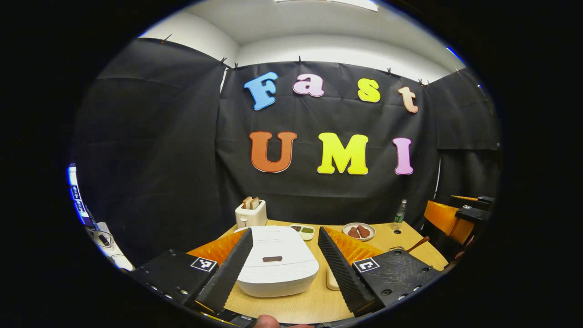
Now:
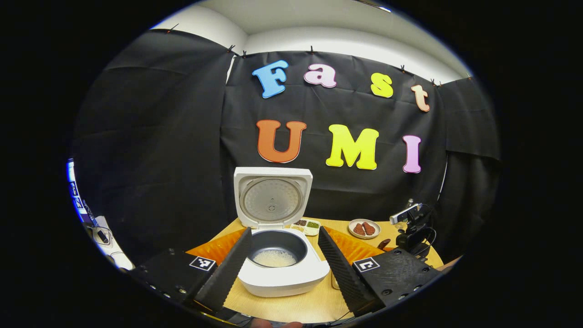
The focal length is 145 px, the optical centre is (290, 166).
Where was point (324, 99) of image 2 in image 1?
[313, 108]
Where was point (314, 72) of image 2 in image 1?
[302, 82]
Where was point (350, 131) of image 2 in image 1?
[340, 138]
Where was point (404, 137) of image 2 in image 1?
[394, 140]
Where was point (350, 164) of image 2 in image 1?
[341, 170]
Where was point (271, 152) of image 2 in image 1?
[264, 162]
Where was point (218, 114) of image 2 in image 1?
[212, 126]
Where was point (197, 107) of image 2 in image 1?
[192, 120]
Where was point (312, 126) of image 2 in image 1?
[302, 136]
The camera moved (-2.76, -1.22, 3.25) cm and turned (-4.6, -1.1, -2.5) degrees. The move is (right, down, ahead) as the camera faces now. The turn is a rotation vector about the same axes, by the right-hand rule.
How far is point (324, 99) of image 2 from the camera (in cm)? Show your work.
Match in image 1: (313, 108)
Lens distortion: too large to triangulate
Depth ≈ 81.9 cm
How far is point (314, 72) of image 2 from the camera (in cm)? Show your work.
Match in image 1: (302, 82)
Lens distortion: too large to triangulate
Depth ≈ 79.0 cm
